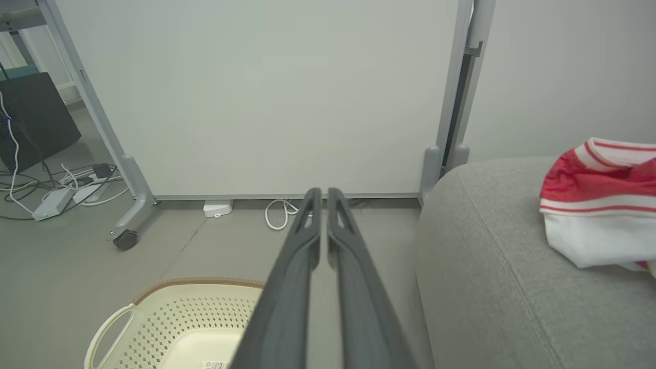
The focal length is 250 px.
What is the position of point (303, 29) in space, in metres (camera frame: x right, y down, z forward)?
(-0.053, -0.355, 0.579)

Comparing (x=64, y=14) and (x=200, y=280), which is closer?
(x=200, y=280)

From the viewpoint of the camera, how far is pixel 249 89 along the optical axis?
0.66 metres

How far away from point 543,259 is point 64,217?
4.740 feet

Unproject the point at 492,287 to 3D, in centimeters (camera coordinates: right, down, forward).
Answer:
(17.3, 11.0, 25.4)

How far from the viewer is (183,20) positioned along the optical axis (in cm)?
58.5

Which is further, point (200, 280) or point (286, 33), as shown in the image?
point (286, 33)

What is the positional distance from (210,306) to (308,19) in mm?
662

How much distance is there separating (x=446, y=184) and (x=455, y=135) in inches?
13.25

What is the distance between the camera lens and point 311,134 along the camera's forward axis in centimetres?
71.9

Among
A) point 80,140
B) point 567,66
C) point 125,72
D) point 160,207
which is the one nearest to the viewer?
point 567,66

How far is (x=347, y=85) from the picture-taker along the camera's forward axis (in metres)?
0.64

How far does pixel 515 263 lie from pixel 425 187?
0.55 metres

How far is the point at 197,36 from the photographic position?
0.60 m

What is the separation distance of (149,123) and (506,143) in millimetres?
1038

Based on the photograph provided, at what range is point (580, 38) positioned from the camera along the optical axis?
53.5 centimetres

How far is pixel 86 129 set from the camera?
1.93 meters

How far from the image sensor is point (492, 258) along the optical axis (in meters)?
0.27

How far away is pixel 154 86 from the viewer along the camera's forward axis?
677 millimetres

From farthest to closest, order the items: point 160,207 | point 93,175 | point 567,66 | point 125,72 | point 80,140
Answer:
1. point 80,140
2. point 93,175
3. point 160,207
4. point 125,72
5. point 567,66

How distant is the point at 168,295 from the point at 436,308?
0.49 metres

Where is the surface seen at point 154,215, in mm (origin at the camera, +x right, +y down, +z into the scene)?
(-644, 125, 927)

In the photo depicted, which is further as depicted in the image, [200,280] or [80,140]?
[80,140]
